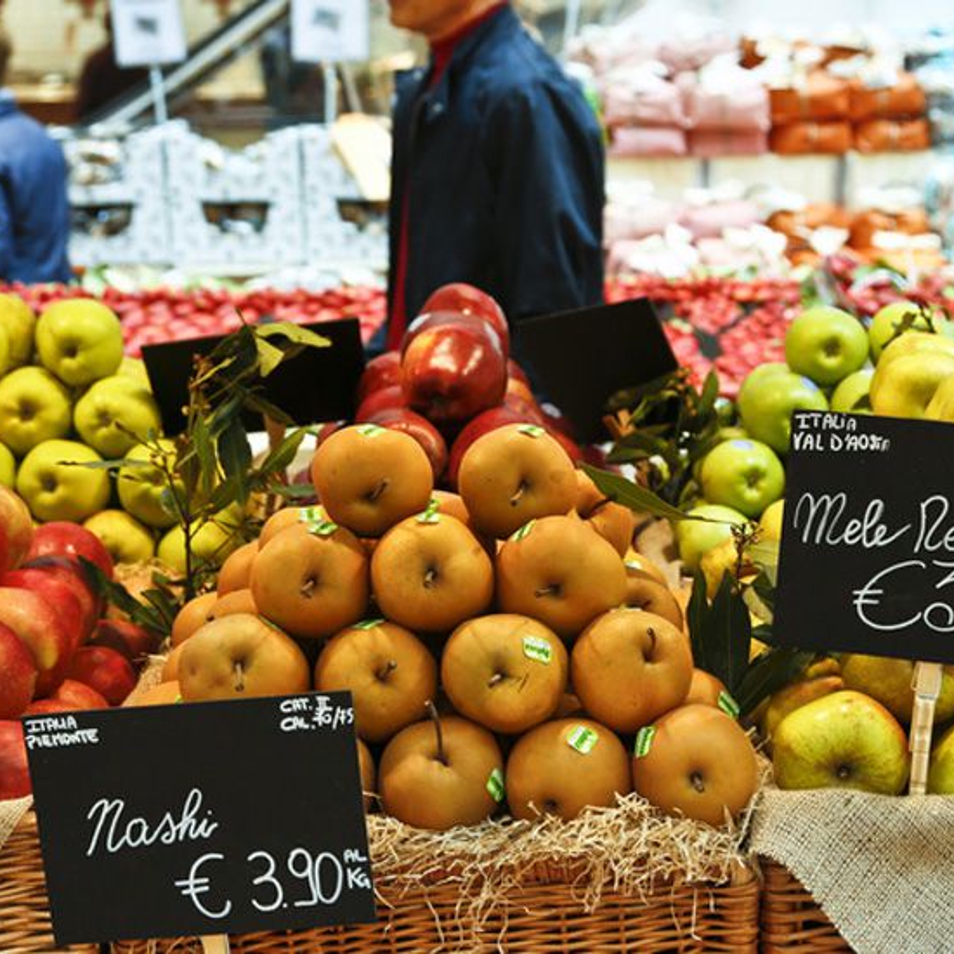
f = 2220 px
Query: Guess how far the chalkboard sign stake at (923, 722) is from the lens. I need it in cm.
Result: 122.8 centimeters.
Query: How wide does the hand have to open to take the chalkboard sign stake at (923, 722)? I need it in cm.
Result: 1.1 centimeters.
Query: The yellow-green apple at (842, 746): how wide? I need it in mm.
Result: 75 millimeters.
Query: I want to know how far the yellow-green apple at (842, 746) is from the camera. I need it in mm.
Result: 1249 millimeters.
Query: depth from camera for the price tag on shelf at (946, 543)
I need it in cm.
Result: 118.8 centimeters.
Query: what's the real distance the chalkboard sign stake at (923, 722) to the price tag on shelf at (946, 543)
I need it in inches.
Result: 4.3 inches.
